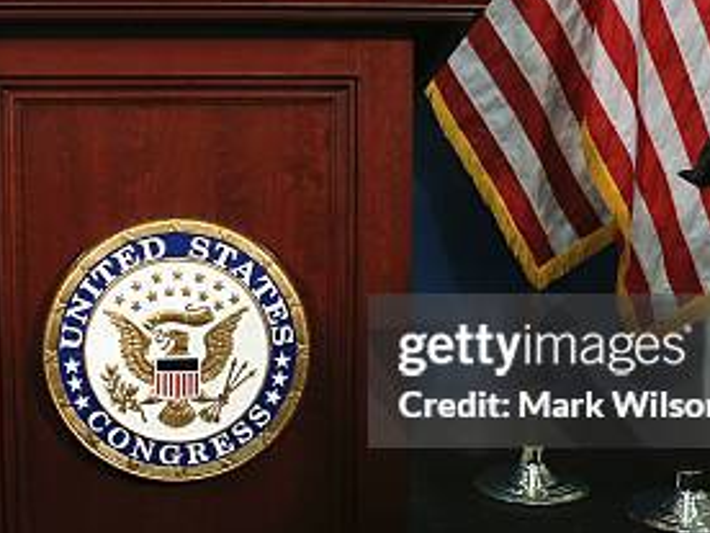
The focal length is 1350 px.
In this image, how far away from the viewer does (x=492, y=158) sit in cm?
338

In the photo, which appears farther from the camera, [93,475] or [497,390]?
[497,390]

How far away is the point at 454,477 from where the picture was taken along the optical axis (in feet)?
11.5

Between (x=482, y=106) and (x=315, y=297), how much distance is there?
2.18 m

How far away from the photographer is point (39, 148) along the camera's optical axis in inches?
47.0

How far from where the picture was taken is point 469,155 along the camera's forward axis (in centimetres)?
336

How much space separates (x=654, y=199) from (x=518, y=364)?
2.59 feet

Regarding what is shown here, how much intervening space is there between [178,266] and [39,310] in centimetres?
13

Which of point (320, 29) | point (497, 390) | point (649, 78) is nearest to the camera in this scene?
point (320, 29)

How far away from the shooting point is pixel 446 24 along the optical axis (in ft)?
3.98

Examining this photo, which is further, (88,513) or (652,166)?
(652,166)

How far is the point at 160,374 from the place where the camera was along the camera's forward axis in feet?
3.99

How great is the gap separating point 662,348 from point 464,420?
1.83ft

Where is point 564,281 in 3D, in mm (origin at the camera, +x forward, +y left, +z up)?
(3756, -568, -40)

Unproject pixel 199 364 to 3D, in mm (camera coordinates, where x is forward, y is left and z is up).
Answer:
(1213, 140, -88)

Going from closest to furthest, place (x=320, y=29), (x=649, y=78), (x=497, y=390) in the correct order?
(x=320, y=29), (x=649, y=78), (x=497, y=390)

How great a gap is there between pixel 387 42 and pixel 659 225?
214 centimetres

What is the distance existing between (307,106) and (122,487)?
0.40 meters

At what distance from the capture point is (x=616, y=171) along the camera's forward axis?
10.6 ft

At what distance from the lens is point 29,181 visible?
1197 mm

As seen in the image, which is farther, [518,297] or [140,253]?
[518,297]

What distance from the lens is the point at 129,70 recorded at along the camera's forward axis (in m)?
1.19

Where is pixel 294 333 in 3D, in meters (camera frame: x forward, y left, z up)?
(1.24, 0.06, -0.06)
